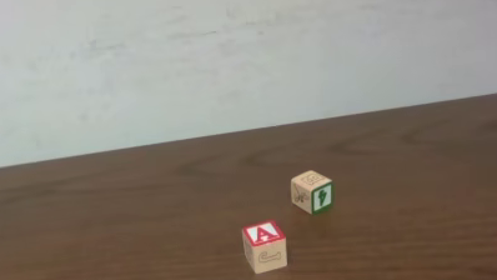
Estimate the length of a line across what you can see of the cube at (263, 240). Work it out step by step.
Physical span ≈ 4.0 cm
Endpoints: (259, 223), (271, 269)
Apparent span = √((271 − 259)² + (269 − 223)²) = 48 px
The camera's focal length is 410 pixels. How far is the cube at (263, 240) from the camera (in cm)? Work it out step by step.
Distance from the camera = focal length × physical span / apparent span = 410 × 4.0 / 48 = 34.2 cm
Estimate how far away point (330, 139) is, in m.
0.55
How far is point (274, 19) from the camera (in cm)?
57.3
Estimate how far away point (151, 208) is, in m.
0.47
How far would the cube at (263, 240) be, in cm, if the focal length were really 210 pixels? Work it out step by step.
Distance from the camera = focal length × physical span / apparent span = 210 × 4.0 / 48 = 17.5 cm
